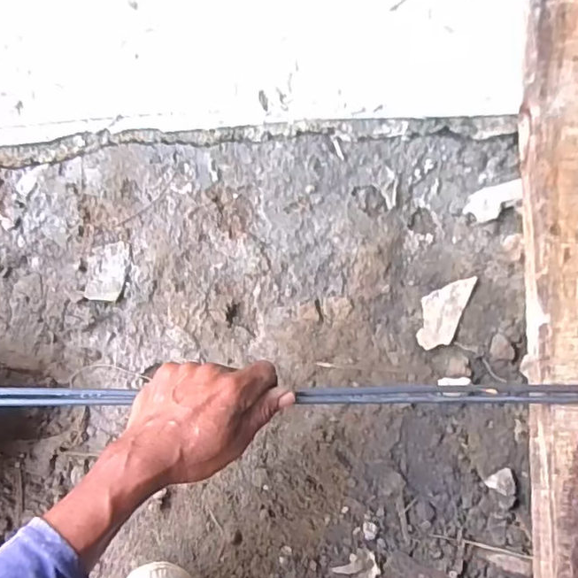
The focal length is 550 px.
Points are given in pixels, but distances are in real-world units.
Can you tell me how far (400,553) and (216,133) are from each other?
459mm

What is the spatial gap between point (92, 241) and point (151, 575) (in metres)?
0.354

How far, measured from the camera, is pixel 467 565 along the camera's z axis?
1.735 feet

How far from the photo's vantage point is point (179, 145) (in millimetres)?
607

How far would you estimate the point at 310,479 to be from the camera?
547 millimetres

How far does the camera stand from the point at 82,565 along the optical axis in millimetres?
335

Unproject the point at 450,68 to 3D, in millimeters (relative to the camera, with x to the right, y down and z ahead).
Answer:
(148, -209, 657)

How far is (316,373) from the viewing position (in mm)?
585

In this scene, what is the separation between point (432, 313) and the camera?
0.602 meters

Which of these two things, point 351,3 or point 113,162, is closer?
point 113,162

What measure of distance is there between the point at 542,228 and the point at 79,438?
1.591 feet

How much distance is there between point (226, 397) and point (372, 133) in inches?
13.25

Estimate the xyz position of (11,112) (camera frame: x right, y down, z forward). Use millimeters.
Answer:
(-307, -191, 598)

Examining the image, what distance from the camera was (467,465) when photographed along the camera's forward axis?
562 mm

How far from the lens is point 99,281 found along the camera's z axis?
1.896 ft

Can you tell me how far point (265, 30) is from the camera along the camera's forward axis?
2.094 ft

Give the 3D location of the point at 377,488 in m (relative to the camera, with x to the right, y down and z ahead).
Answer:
(0.083, 0.199, 0.547)

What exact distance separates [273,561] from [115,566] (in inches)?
6.33

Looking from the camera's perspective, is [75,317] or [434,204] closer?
[75,317]

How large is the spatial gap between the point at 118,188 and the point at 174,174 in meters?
0.062

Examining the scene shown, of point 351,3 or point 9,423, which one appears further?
point 351,3
